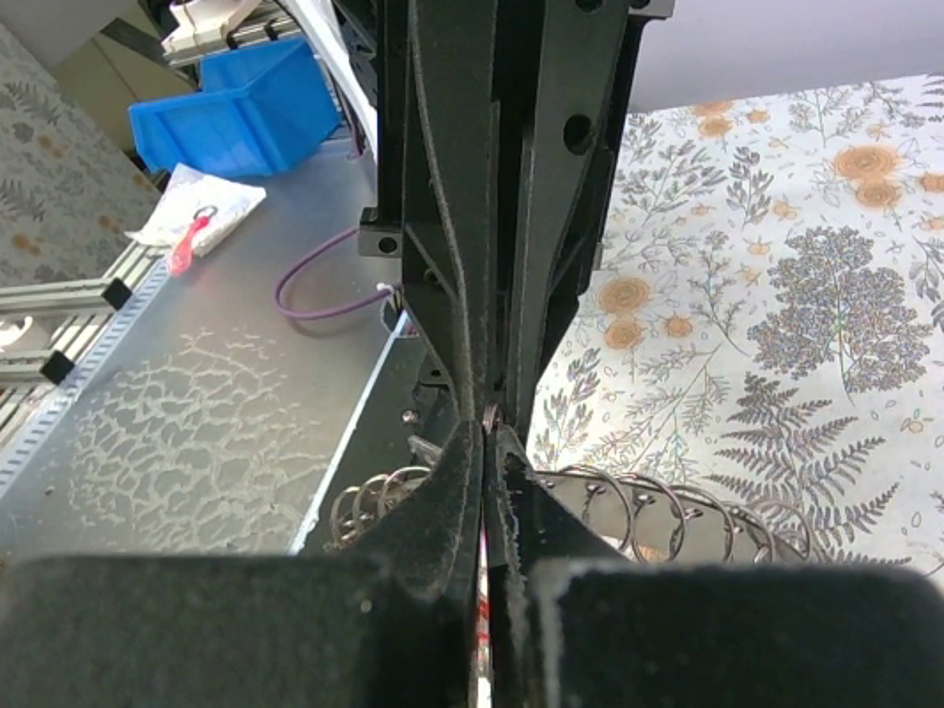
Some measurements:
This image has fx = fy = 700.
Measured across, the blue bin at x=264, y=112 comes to 25.7 centimeters.
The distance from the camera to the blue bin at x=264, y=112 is 79.2 centimeters.
